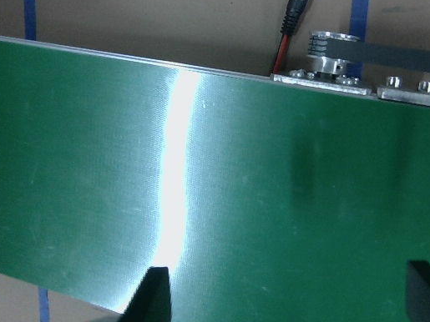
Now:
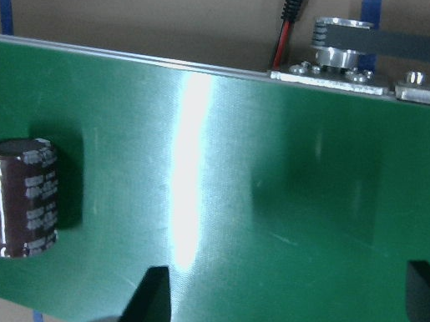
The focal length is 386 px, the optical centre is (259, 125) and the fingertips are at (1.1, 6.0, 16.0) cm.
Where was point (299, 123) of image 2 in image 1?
[296, 119]
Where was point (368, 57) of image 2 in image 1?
[355, 65]
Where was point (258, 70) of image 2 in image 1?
[261, 74]
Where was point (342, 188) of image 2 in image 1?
[330, 177]
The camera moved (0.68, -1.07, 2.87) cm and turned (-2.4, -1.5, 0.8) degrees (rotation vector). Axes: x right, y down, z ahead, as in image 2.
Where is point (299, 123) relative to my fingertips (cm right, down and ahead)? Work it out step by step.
Same point in image 1: (296, 119)
Lens distortion: small
Without the rotation = (296, 119) rotated by (2.4, 1.5, -0.8) degrees = (306, 102)
Parallax in y = 102 - 123 = -21 px
Pixels from centre = 102 - 125 = -23 px
Depth = (focal length · move down - pixels from centre · move ahead) / parallax = (386 · (-1.07) - (-23) · 2.87) / (-21) = (-413.02 - (-66.01)) / (-21) = -347.01 / (-21) = 16.5 cm
Right of the camera = (x - centre x) · depth / focal length = (299 - 259) · 16.5 / 386 = 1.7 cm
Down from the camera = (y - centre y) · depth / focal length = (123 - 125) · 16.5 / 386 = -0.1 cm
Offset = (right, down, depth) - fingertips = (1.7, -0.1, 16.5) - (1.1, 6.0, 16.0) = (0.6, -6.1, 0.5) cm
Between the fingers? no
